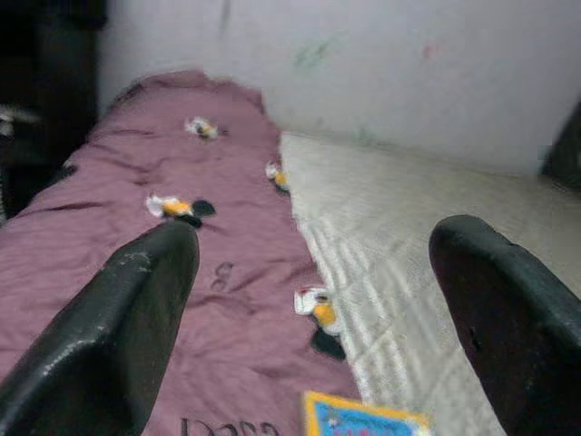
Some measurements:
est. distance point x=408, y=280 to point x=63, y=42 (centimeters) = 98.3
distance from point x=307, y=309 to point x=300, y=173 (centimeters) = 56.9
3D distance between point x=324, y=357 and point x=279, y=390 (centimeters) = 9.5
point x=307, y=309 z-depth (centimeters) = 49.8
